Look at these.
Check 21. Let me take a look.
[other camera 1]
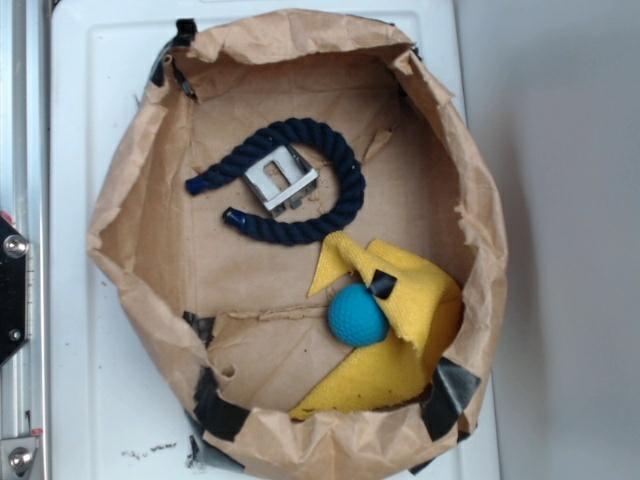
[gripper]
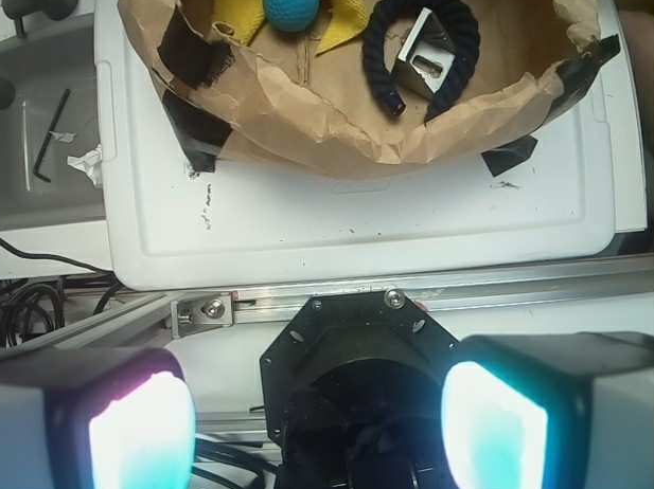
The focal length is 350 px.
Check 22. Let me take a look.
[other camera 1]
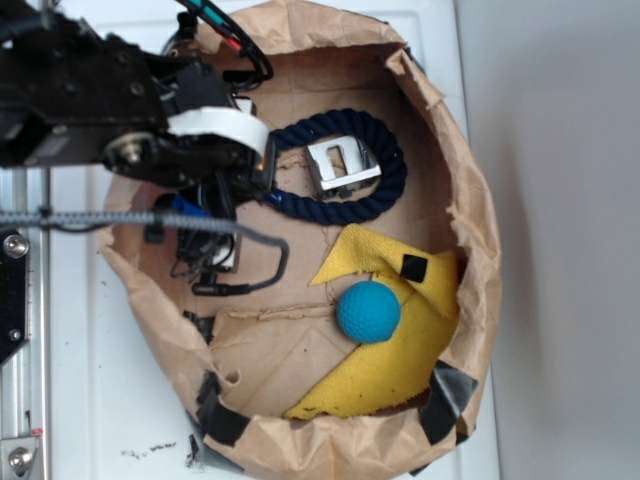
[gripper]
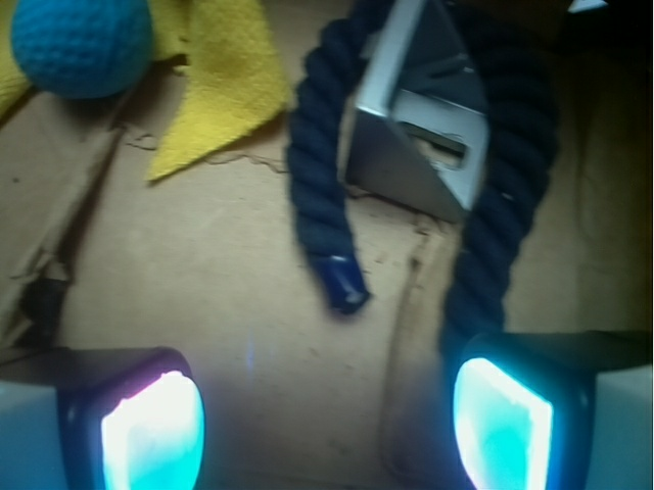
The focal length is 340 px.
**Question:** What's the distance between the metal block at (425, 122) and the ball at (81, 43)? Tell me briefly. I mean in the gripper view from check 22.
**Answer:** It comes to 4 in.

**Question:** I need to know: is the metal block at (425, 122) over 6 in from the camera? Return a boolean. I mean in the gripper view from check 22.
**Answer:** false

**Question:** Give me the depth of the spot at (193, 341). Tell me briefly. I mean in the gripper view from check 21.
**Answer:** It's 11 in away.

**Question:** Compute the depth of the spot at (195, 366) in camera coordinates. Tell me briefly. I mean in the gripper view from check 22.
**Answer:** 4 in from the camera.

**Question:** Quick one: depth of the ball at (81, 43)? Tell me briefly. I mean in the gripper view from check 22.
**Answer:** Looks like 3 in.

